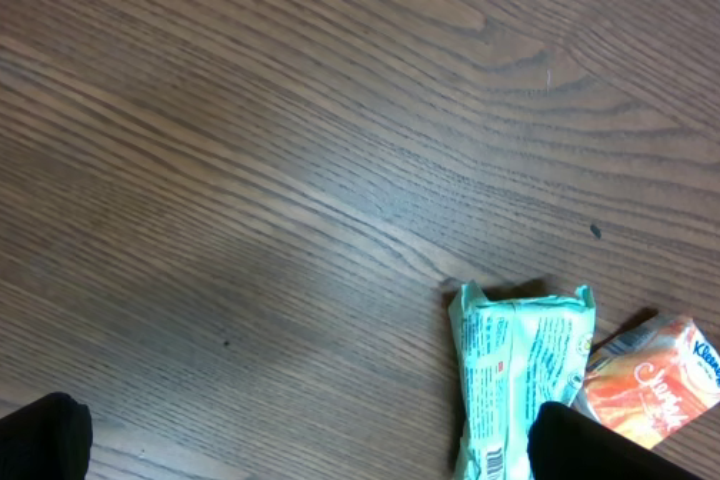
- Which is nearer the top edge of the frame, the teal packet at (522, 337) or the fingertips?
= The teal packet at (522, 337).
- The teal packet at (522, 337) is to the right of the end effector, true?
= Yes.
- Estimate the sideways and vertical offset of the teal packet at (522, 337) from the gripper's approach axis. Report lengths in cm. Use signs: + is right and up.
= (11.2, -6.9)
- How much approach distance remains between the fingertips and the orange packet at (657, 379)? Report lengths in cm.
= 12.5
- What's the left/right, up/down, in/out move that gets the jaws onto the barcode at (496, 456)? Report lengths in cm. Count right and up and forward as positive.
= (10.4, -13.5, 10.8)
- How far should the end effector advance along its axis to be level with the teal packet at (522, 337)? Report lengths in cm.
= 12.6
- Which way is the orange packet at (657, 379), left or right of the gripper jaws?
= right
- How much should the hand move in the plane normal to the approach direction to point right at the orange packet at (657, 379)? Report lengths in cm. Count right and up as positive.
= (19.1, -9.6)
